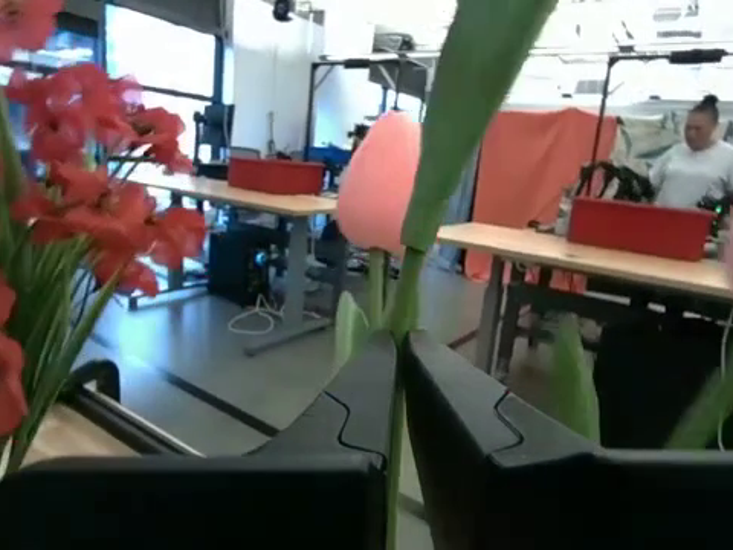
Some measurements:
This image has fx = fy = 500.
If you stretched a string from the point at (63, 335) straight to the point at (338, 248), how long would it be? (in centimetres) 291.2 centimetres
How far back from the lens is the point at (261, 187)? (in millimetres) 2994 millimetres
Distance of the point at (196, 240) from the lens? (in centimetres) 22.3 centimetres
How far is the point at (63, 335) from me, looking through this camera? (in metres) 0.224 metres
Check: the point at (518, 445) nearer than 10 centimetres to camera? Yep
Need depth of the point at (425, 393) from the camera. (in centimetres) 8.5 centimetres
